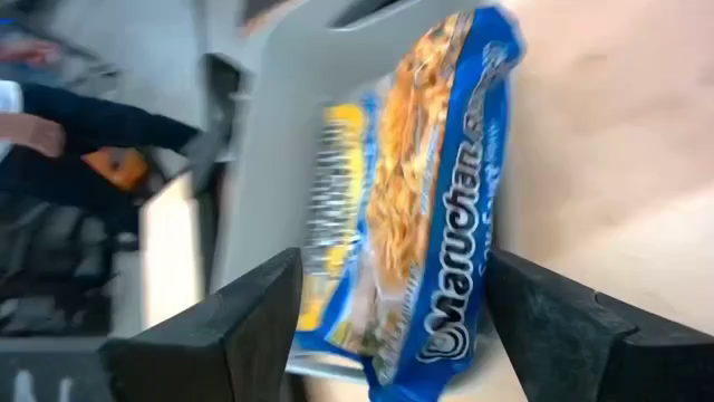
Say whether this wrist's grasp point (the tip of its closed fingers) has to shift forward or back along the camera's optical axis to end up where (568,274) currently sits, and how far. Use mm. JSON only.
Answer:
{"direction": "forward", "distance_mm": 61}

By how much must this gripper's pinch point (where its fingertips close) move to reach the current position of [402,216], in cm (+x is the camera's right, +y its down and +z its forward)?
(0.3, -1.5, 0.2)

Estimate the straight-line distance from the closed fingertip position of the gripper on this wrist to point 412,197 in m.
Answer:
0.022

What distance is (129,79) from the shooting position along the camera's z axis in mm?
2725

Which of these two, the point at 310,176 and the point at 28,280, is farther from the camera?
the point at 28,280

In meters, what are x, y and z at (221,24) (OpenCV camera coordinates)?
(-0.837, -1.091, 2.170)

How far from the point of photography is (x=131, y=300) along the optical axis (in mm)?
1901

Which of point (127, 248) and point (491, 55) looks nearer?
point (491, 55)

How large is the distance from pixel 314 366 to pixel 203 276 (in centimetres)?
20.6

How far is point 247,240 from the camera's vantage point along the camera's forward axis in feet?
0.649

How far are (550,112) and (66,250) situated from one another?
2769 mm

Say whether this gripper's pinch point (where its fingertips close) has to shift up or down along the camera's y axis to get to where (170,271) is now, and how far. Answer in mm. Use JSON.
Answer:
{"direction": "down", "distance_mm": 47}

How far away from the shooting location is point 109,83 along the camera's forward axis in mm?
2927

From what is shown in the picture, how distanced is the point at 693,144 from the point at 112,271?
2605mm

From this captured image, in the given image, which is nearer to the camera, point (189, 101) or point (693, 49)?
point (693, 49)

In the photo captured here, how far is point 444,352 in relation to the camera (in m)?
0.100

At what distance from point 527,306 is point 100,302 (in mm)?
2536

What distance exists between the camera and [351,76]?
9.40 inches

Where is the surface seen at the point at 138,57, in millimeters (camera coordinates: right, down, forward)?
(-1704, -1132, 2759)

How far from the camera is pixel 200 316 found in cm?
6.5

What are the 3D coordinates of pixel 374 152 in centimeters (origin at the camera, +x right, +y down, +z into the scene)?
(0.8, -3.0, 21.2)

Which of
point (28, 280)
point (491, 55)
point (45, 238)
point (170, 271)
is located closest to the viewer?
point (491, 55)

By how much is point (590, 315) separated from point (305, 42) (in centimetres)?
20.4

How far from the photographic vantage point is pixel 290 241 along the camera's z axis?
21.1cm

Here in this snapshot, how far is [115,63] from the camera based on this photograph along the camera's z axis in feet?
9.790

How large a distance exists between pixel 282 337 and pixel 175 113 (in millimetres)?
2449

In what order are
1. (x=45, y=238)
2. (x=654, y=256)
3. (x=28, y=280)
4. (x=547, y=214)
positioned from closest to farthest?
(x=654, y=256)
(x=547, y=214)
(x=28, y=280)
(x=45, y=238)
